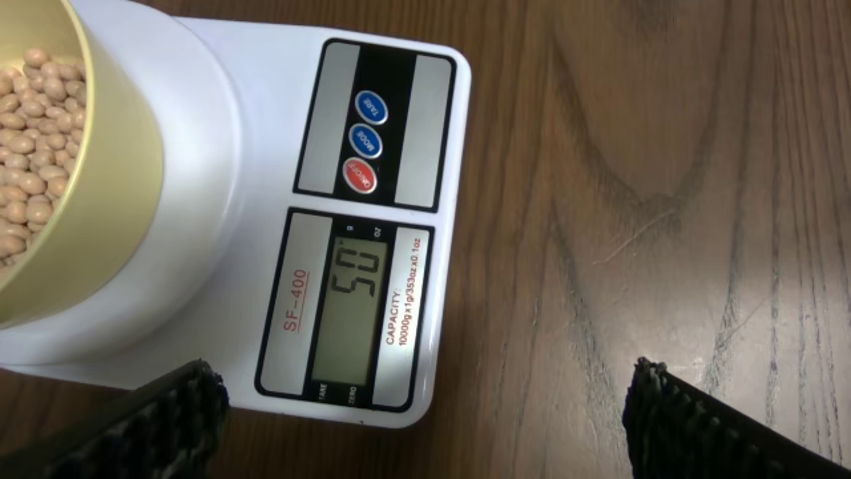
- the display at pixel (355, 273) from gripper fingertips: 7.3 cm.
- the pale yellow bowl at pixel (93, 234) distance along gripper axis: 3.4 cm.
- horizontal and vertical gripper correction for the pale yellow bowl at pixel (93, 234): 9.0 cm to the left; 2.2 cm up.
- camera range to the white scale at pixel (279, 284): 15.8 cm.
